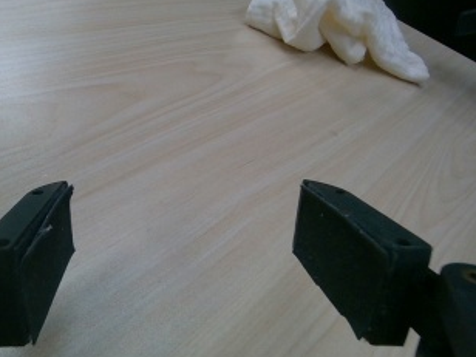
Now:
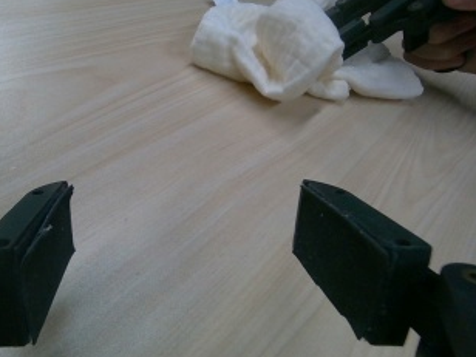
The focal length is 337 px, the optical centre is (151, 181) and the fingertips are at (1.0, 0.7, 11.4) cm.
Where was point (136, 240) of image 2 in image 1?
[158, 249]
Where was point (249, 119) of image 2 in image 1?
[270, 138]
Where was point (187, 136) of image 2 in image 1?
[210, 152]
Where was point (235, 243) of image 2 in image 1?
[252, 257]
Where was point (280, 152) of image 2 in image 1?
[298, 171]
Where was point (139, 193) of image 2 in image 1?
[162, 205]
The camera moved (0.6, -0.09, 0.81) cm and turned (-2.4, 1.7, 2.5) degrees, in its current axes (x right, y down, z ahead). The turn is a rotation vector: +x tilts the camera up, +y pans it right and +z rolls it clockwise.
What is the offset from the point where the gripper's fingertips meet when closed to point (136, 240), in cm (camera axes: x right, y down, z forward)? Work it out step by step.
Match in image 1: (158, 249)
Lens distortion: small
Without the rotation = (158, 249) rotated by (2.4, -1.7, -2.5) degrees = (151, 234)
Shift in x = 151 - 136 = 15 px
Pixels from centre = 151 - 151 = 0 px
Depth = (focal length * move right - pixels from centre * move ahead) / shift = (337 * 0.6 - 0 * 0.81) / 15 = (202.2 - 0) / 15 = 202.2 / 15 = 13.5 cm
Right of the camera = (x - centre x) * depth / focal length = (136 - 151) * 13.5 / 337 = -0.6 cm
Down from the camera = (y - centre y) * depth / focal length = (240 - 181) * 13.5 / 337 = 2.4 cm
Offset = (right, down, depth) - fingertips = (-0.6, 2.4, 13.5) - (1.0, 0.7, 11.4) = (-1.6, 1.7, 2.1) cm
Is that point where the fingertips would close? no
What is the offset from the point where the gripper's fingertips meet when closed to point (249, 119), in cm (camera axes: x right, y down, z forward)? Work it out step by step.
Match in image 1: (270, 138)
Lens distortion: small
Without the rotation = (270, 138) rotated by (2.4, -1.7, -2.5) degrees = (257, 119)
Shift in x = 257 - 249 = 8 px, too small to triangulate
Depth by eye: about 21.7 cm
Right of the camera = (x - centre x) * depth / focal length = (249 - 151) * 21.7 / 337 = 6.3 cm
Down from the camera = (y - centre y) * depth / focal length = (119 - 181) * 21.7 / 337 = -4.0 cm
Offset = (right, down, depth) - fingertips = (6.3, -4.0, 21.7) - (1.0, 0.7, 11.4) = (5.3, -4.7, 10.3) cm
Is that point where the fingertips would close? no
